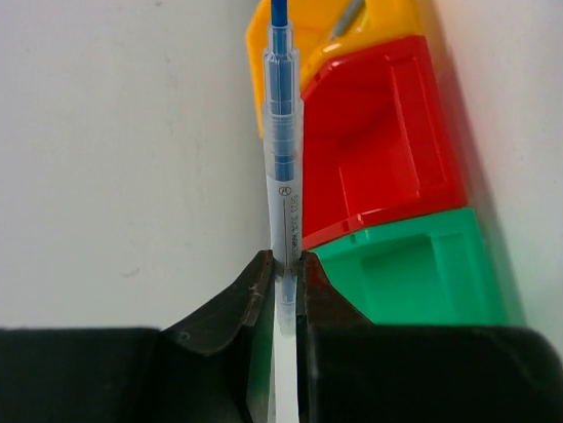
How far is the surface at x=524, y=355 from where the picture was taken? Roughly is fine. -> About 3 cm.
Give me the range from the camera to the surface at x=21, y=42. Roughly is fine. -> The camera is 53 cm from the surface at x=21, y=42.
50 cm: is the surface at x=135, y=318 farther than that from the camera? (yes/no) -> Yes.
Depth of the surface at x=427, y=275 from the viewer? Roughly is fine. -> Looks like 31 cm.
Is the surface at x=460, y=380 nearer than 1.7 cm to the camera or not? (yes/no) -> No.
